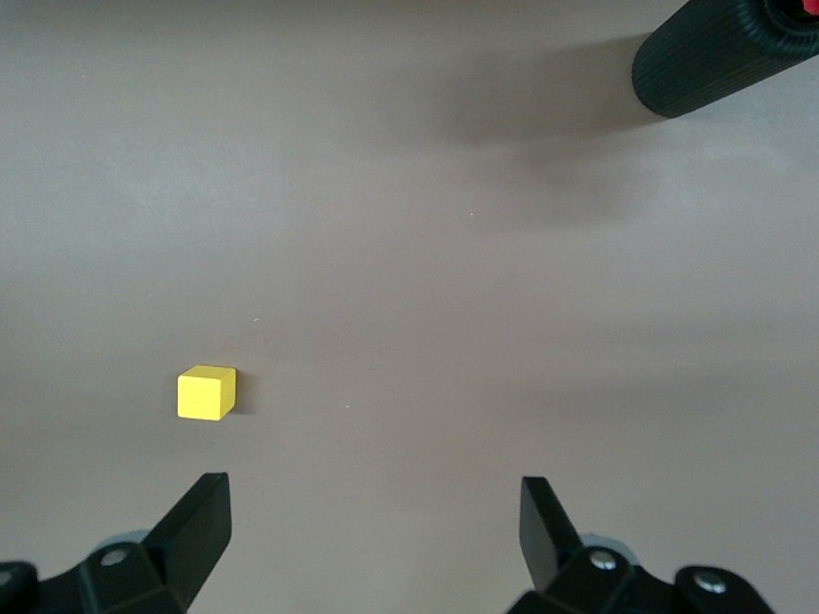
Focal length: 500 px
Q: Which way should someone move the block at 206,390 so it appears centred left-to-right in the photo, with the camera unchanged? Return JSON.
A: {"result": "right"}
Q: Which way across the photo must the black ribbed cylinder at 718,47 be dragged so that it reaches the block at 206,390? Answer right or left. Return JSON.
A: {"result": "left"}
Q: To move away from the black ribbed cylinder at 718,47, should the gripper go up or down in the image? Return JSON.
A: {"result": "down"}
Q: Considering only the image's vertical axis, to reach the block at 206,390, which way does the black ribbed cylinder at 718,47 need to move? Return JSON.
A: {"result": "down"}
